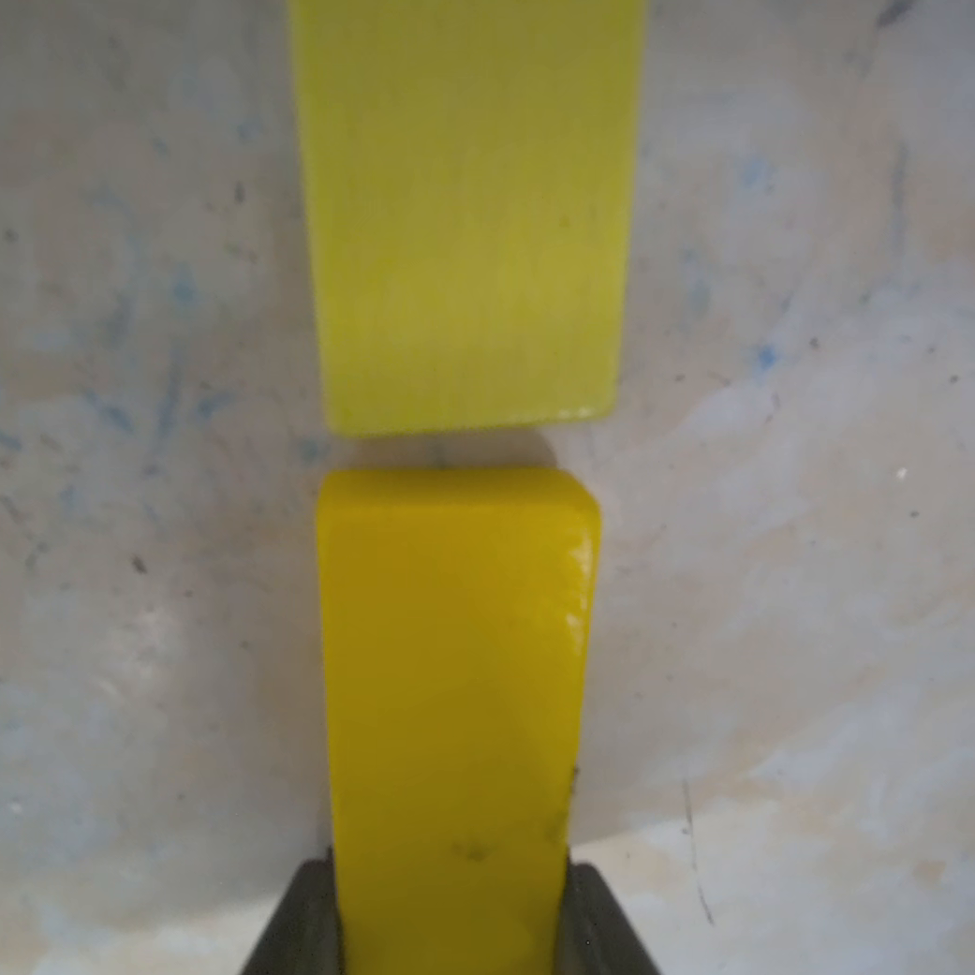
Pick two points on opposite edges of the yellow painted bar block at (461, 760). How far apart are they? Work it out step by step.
Actual span ≈ 2.7 cm
Endpoints: (331, 760), (574, 760)
Apparent span = 574 - 331 = 243 px
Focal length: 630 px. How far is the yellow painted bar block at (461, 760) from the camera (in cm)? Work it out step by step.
Distance = focal length * actual span / apparent span = 630 * 2.7 / 243 = 7.0 cm
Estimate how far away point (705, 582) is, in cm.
8.6
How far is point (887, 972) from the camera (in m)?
0.13
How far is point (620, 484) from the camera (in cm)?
7.8
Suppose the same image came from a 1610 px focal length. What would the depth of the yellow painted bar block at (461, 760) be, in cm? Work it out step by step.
Distance = focal length * actual span / apparent span = 1610 * 2.7 / 243 = 17.9 cm
